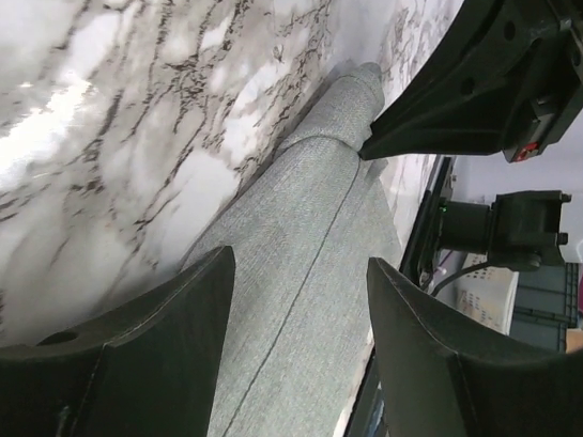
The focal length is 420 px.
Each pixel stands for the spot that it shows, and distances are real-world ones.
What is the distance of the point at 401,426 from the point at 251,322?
94 mm

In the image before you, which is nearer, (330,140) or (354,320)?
(330,140)

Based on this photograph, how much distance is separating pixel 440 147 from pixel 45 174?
0.207 metres

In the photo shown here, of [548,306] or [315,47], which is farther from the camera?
[548,306]

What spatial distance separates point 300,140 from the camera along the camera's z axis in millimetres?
190

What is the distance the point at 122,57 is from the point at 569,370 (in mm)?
116

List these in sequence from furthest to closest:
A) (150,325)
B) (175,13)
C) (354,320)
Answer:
(354,320) → (175,13) → (150,325)

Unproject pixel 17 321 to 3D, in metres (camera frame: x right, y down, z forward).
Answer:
(-0.061, 0.023, 0.096)

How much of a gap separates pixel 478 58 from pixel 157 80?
13.9 centimetres

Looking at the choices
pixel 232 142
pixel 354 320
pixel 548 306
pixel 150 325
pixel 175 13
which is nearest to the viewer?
pixel 150 325

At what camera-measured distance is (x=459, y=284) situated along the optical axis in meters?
0.832

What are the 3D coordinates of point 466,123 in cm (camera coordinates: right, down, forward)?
(9.5, -5.2, 22.1)

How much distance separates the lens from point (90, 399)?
0.064 m

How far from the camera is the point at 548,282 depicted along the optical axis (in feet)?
8.132

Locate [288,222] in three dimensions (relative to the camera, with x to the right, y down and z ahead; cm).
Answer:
(-0.1, 0.2, 18.8)

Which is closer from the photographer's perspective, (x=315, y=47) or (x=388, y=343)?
(x=388, y=343)

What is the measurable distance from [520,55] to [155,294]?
160 mm

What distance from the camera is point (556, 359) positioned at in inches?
1.56

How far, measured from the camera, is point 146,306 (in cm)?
9.8

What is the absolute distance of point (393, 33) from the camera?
0.990 ft

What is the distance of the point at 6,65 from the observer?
0.087 m

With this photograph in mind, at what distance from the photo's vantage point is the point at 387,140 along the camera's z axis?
234 mm

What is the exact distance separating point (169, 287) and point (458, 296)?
0.838 m
